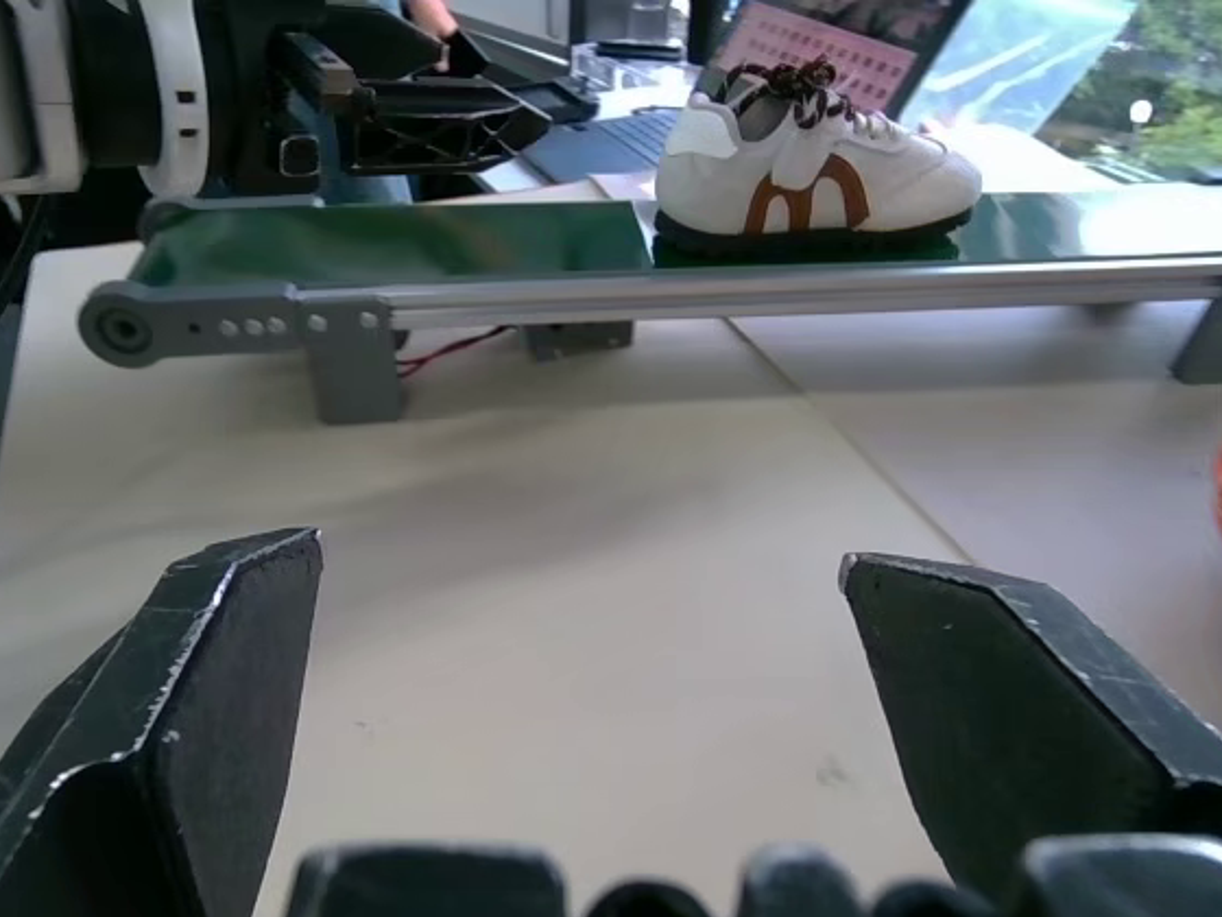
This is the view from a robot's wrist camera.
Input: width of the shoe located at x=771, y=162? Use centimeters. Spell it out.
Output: eight centimetres
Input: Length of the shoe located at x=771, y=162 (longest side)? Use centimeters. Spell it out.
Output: fourteen centimetres
